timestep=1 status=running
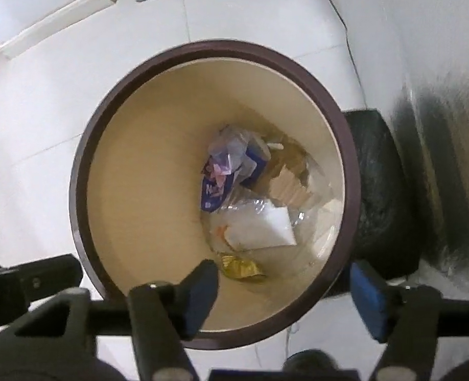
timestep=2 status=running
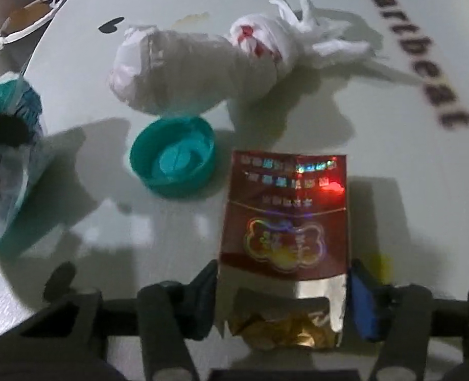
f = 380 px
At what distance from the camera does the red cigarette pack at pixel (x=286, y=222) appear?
141 mm.

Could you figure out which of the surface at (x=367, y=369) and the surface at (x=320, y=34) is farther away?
The surface at (x=320, y=34).

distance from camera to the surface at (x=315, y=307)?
126 mm.

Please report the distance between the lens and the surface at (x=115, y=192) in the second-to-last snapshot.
365 mm.

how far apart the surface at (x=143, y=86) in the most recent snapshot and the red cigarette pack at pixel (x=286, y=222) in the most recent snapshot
94 mm.

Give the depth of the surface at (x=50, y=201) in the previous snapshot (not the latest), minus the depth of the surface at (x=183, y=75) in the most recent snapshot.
794 mm.

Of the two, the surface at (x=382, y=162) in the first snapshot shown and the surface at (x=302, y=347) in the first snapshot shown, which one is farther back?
The surface at (x=302, y=347) in the first snapshot shown.

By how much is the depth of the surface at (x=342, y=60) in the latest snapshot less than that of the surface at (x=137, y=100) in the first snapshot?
120 mm.

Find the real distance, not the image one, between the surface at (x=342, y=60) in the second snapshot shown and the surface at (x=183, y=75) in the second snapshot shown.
107 mm.

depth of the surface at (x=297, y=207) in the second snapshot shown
144 mm.

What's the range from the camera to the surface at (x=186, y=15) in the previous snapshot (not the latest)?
895 mm.

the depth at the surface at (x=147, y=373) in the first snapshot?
61 mm.

